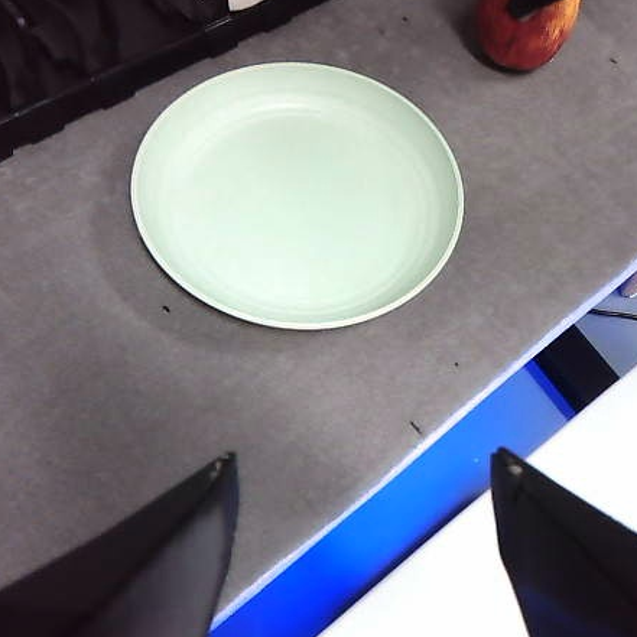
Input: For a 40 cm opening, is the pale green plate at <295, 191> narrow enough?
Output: yes
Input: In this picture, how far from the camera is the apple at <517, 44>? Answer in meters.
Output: 0.462 m
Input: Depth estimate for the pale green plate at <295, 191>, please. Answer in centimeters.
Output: 42.0 cm
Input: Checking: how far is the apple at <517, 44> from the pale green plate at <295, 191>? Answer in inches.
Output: 7.6 in
